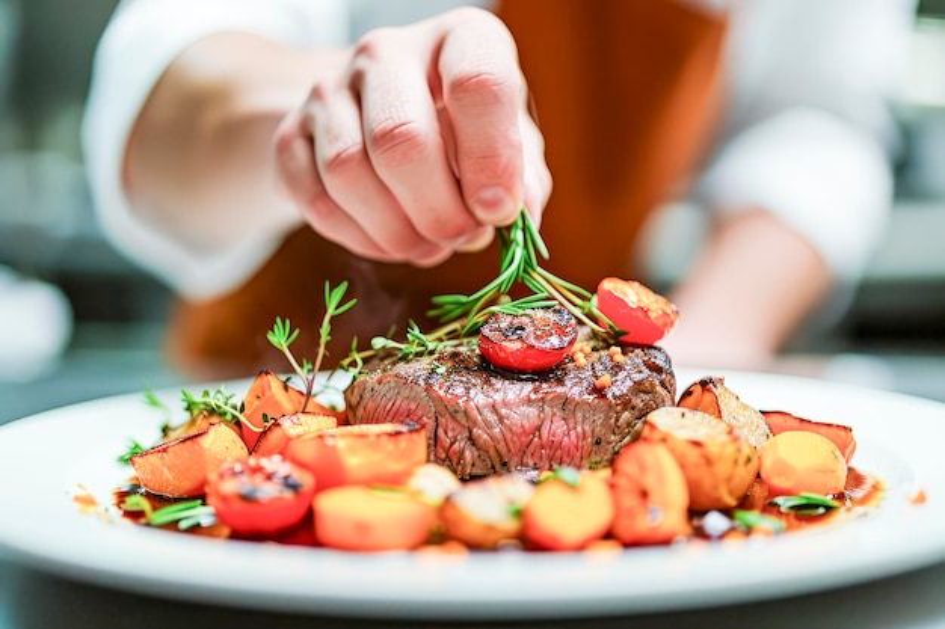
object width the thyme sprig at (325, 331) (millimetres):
28
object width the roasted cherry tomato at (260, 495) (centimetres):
2.9
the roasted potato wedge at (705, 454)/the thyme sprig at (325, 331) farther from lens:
thyme sprig
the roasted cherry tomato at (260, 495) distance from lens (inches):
16.3
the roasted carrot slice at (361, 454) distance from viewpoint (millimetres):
434
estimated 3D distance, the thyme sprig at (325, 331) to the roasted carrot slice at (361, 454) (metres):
0.097
